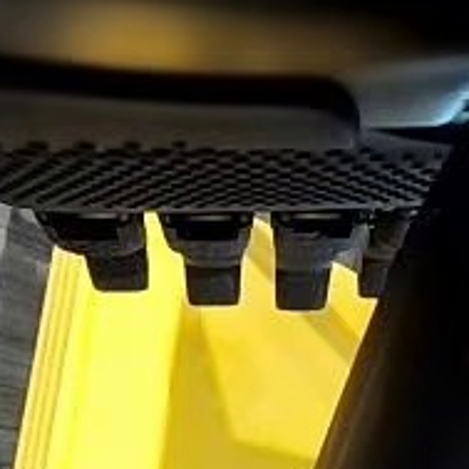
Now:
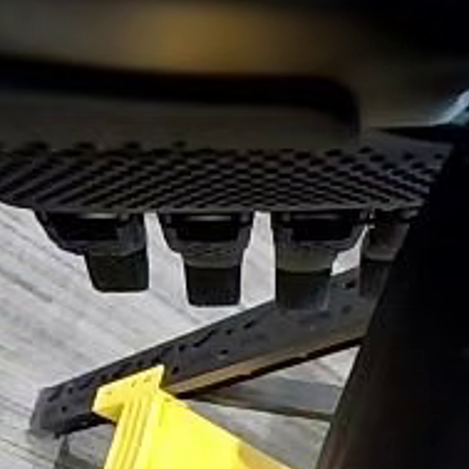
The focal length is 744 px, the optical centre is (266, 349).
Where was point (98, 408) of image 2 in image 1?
hidden
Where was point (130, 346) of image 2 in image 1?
hidden
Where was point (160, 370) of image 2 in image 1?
hidden
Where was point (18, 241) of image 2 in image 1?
out of view
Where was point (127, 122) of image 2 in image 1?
on the gripper
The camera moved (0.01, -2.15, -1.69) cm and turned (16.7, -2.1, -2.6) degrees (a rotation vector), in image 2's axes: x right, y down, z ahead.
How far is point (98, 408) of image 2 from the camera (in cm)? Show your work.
Match in image 1: hidden, so can't triangulate
Depth by eye ≈ 61.9 cm
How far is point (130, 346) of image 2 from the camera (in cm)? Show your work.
Match in image 1: hidden, so can't triangulate
Depth by eye ≈ 78.8 cm
